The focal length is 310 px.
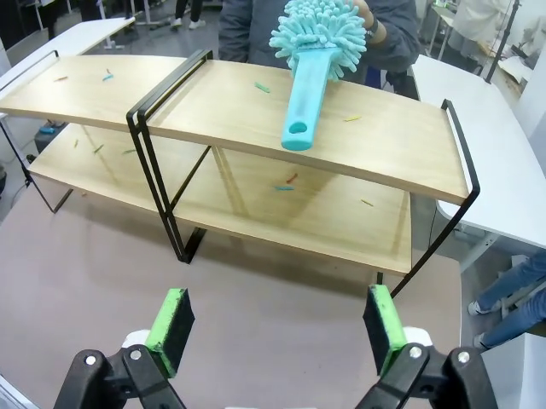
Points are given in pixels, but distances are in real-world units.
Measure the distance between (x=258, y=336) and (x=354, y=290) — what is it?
213mm

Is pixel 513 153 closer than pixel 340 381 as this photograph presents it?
No

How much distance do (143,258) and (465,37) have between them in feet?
10.022

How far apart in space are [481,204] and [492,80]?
1302mm

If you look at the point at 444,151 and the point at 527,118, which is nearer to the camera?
the point at 444,151

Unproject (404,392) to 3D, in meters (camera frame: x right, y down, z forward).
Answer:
(0.037, 0.052, 0.071)

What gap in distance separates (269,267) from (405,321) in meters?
0.303

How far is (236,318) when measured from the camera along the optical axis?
1.807ft

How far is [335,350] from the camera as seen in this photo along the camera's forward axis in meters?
0.519

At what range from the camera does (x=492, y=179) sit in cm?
83.5

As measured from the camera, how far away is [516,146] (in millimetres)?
983

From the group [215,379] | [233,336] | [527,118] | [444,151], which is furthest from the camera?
[527,118]

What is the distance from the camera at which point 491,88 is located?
4.311 ft

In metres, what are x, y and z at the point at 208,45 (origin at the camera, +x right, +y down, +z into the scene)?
(-0.706, -1.807, 2.971)

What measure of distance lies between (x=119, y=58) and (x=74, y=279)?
0.471 m

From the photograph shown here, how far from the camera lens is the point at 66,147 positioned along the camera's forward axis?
1.942ft

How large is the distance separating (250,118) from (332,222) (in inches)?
8.97

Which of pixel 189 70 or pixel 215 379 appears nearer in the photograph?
pixel 189 70

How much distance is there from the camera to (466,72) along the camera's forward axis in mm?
1377

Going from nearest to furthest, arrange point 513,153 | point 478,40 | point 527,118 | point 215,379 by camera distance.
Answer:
1. point 215,379
2. point 513,153
3. point 527,118
4. point 478,40

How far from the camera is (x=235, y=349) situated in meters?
0.513

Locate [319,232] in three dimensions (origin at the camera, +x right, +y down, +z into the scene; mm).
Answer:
(73, 33, 484)

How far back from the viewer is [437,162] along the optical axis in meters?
0.335
